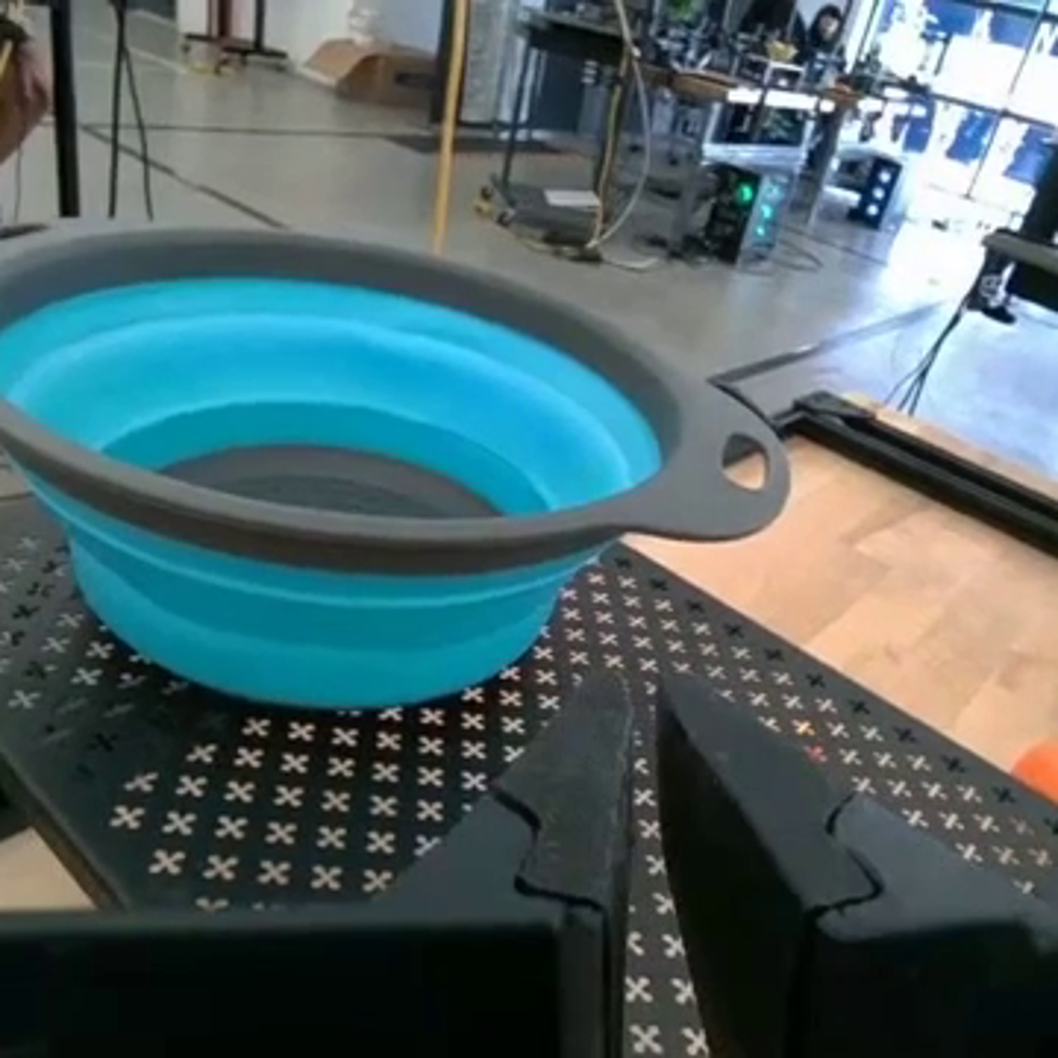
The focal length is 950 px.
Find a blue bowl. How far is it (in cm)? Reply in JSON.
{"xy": [315, 427], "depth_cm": 34.5}
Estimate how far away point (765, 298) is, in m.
4.66
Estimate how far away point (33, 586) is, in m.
0.27
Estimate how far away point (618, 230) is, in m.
5.04
